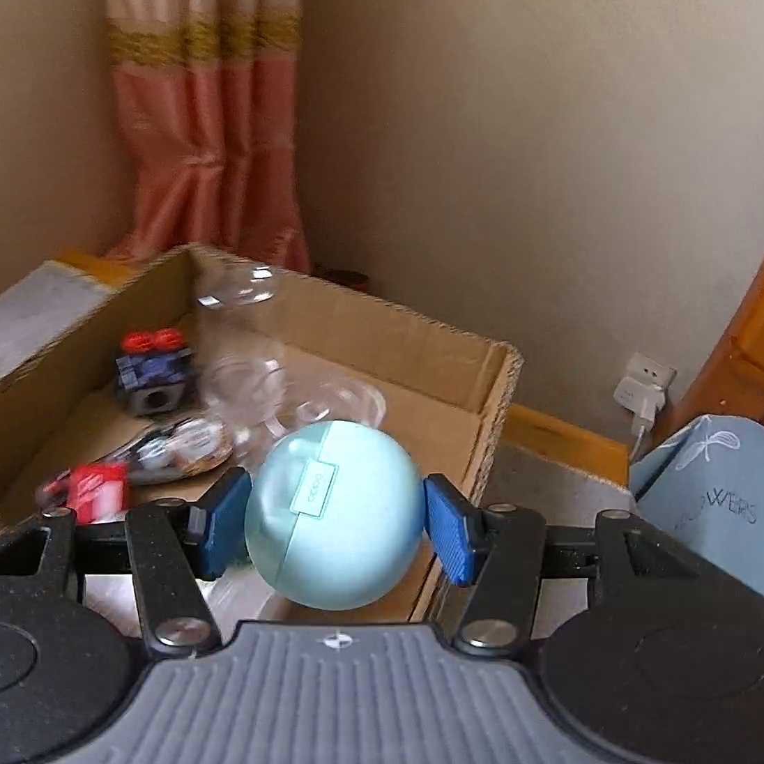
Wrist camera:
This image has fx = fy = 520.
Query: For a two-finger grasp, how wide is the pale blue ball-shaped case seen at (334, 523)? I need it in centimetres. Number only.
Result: 4.4
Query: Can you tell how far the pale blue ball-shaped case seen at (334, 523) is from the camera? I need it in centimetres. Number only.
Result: 12.1
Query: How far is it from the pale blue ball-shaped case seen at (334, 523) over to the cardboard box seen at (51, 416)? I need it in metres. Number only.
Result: 0.247
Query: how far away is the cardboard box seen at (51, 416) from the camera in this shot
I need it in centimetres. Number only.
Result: 29.2
